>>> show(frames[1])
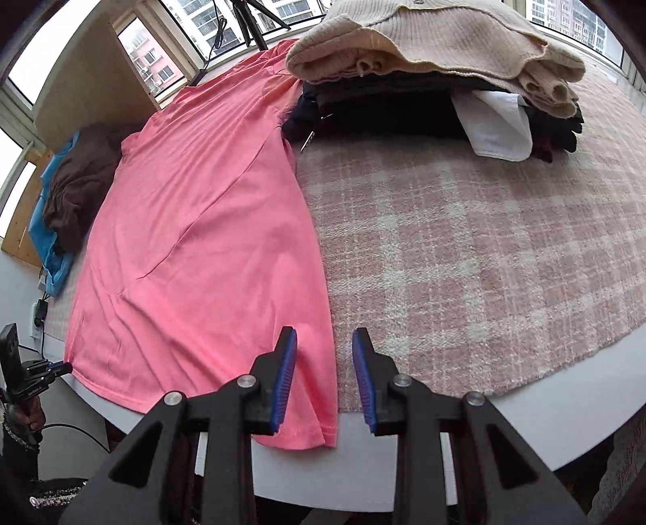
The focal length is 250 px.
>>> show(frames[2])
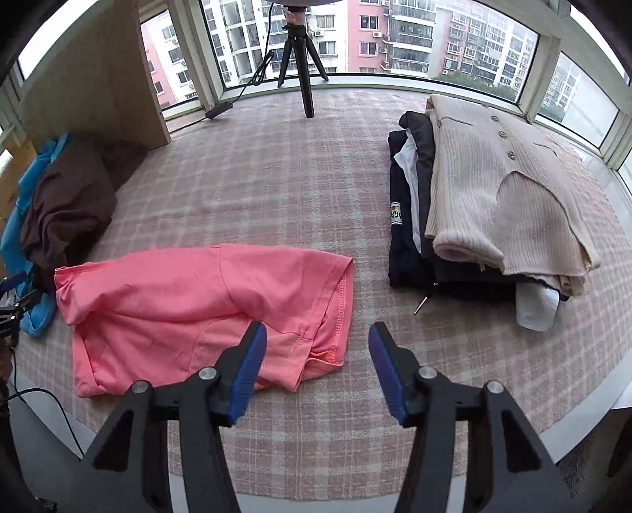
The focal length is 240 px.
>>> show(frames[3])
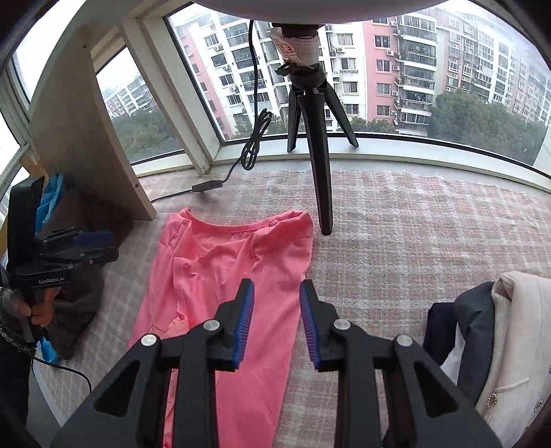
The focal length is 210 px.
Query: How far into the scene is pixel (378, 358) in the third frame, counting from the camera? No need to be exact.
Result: about 64 millimeters
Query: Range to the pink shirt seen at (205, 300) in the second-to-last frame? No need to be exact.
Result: about 224 millimeters
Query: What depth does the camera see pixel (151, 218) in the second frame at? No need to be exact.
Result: about 315 millimeters
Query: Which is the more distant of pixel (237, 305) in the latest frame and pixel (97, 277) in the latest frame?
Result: pixel (97, 277) in the latest frame
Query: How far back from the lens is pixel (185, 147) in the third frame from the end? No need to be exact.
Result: about 281 millimeters
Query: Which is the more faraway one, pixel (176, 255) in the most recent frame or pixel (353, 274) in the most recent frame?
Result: pixel (176, 255) in the most recent frame
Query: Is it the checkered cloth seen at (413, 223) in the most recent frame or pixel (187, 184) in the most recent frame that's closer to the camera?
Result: the checkered cloth seen at (413, 223) in the most recent frame
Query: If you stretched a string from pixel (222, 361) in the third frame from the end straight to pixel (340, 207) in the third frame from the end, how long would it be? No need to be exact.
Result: about 136 millimeters
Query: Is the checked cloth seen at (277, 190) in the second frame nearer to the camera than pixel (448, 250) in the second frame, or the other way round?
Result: pixel (448, 250) in the second frame
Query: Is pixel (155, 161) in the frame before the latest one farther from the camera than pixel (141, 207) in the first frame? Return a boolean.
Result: true
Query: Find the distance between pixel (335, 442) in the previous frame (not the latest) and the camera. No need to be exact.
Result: about 184 millimeters
